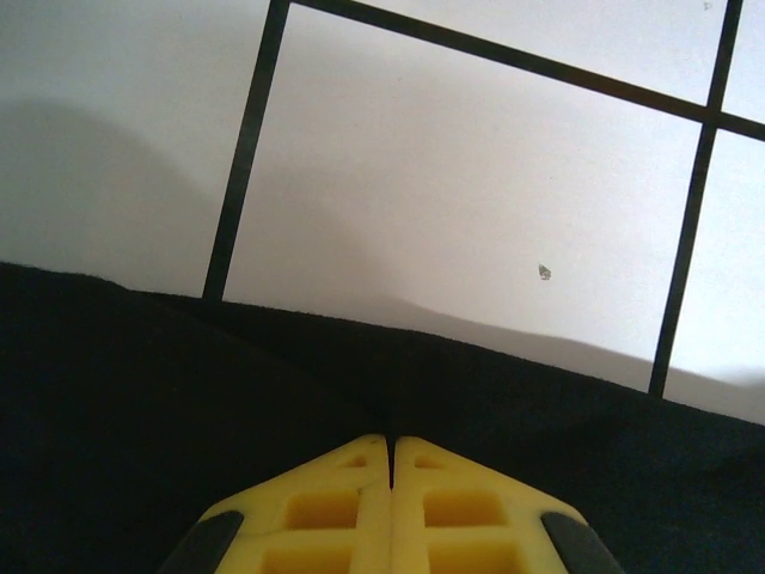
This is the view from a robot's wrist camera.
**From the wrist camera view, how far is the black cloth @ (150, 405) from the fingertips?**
1.8 inches

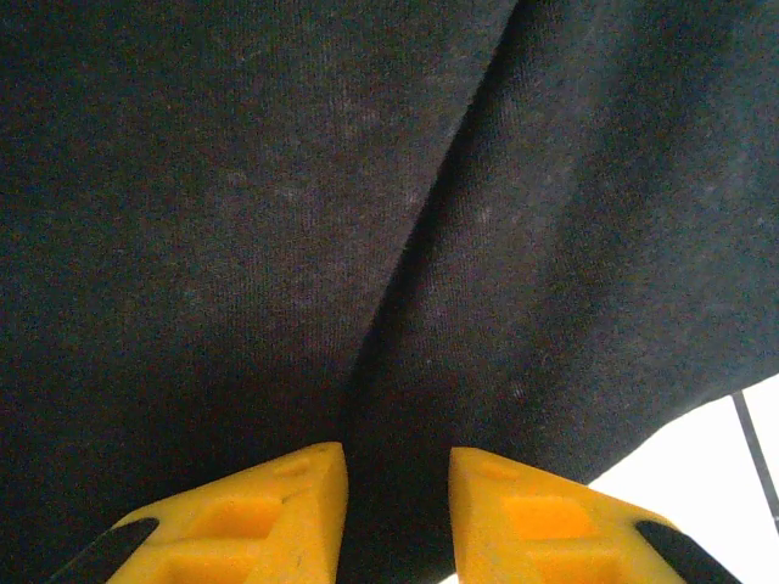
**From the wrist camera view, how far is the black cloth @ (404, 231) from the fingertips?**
1.8 inches

